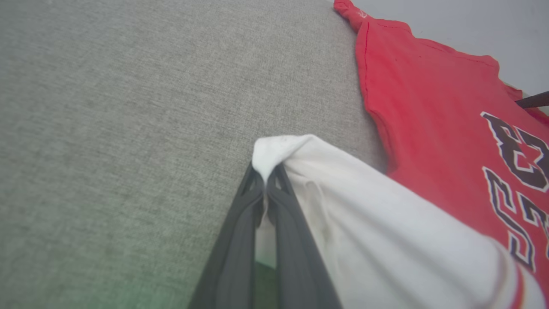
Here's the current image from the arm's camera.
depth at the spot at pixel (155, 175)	3.7 in
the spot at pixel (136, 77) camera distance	4.6 in
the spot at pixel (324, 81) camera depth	6.2 in
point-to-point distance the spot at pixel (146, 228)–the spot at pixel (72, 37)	5.1 in
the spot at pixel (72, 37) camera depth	4.7 in
